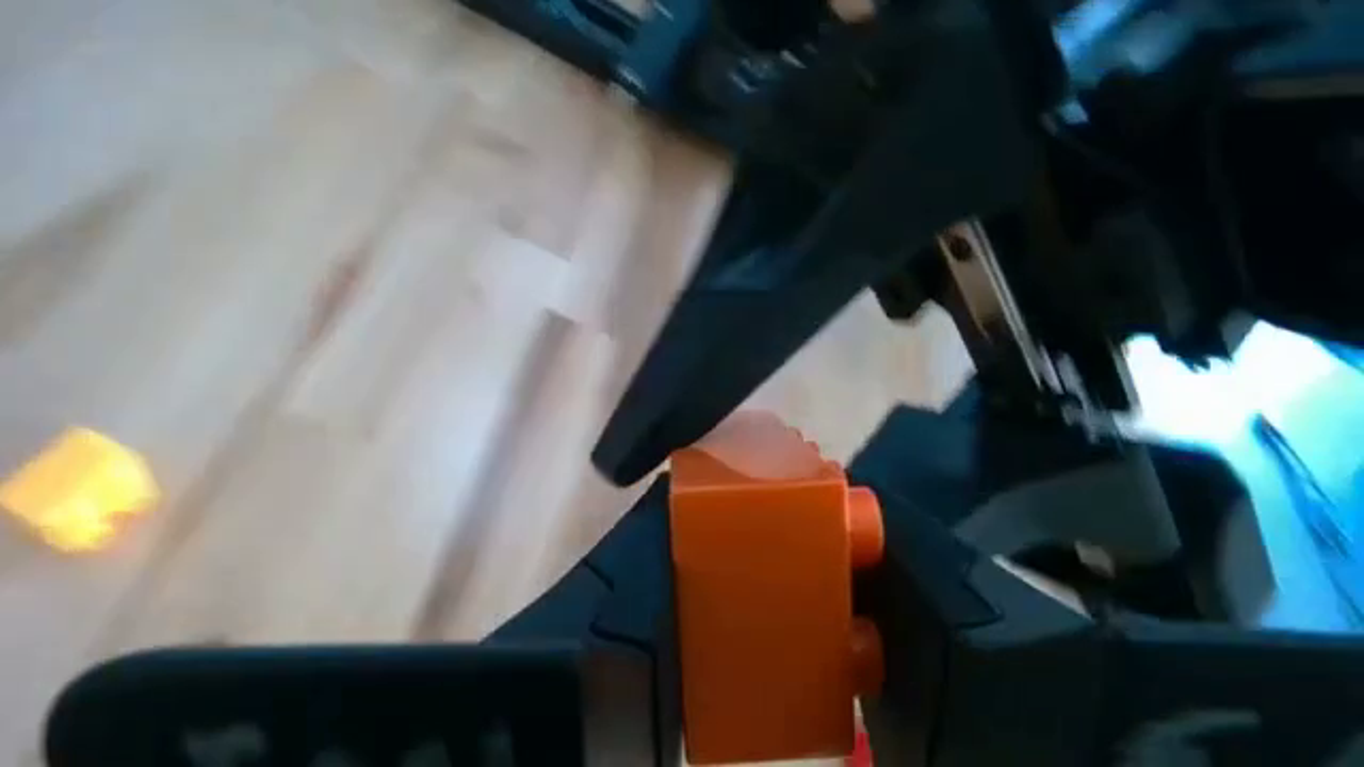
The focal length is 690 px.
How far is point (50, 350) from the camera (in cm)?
26.9
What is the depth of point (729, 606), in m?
0.08
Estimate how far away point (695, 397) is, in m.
0.11
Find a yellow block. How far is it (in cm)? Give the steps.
Pixel: (82, 486)
Edge pixels: (44, 450), (114, 533)
Size in pixels = √((114 − 44)² + (533 − 450)²) = 109 px
Actual size ≈ 3.9 cm
Distance from the camera = focal length × actual size / size in pixels = 690 × 3.9 / 109 = 24.7 cm
